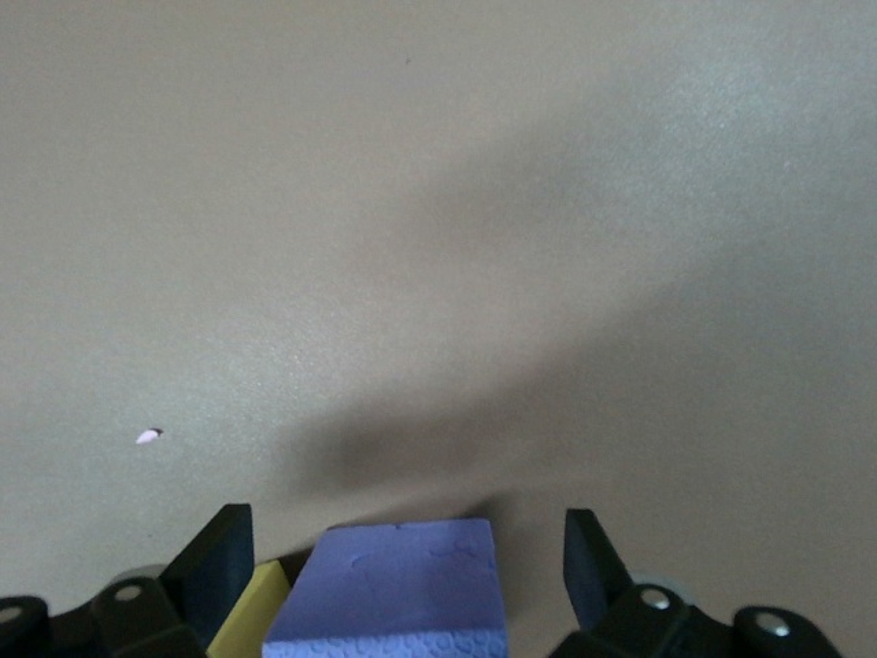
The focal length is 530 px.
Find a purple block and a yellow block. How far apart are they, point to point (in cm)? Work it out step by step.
Purple block: pixel (413, 588), depth: about 14.5 cm
Yellow block: pixel (241, 634), depth: about 15.3 cm
Gap across the image: about 5.3 cm
Depth gap = 15.3 - 14.5 = 0.8 cm
Distance = sqrt(gap across the image^2 + depth gap^2) = sqrt(5.3^2 + 0.8^2) = 5.4 cm
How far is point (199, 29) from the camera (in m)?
0.174
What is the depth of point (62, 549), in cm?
19.0
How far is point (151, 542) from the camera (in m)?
0.189
